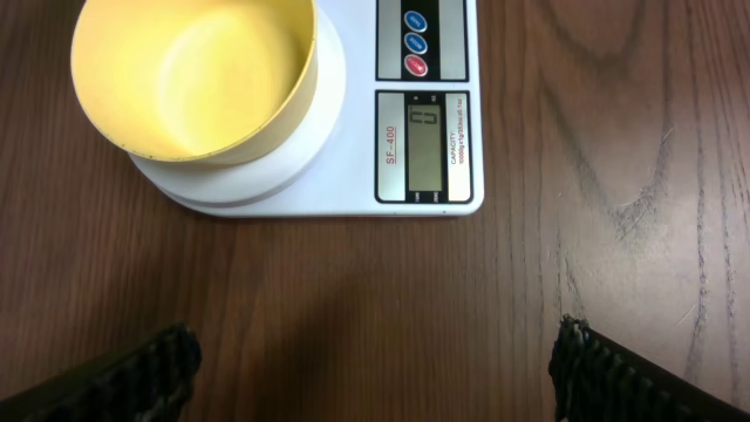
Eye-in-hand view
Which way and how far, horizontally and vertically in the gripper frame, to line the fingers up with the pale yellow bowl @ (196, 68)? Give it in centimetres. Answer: You'd move 10.4 centimetres left and 5.0 centimetres up.
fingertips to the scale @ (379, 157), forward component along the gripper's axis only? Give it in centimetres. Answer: Approx. 13.9 centimetres.
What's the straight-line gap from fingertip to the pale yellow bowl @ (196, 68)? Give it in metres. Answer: I'd put it at 0.198 metres.
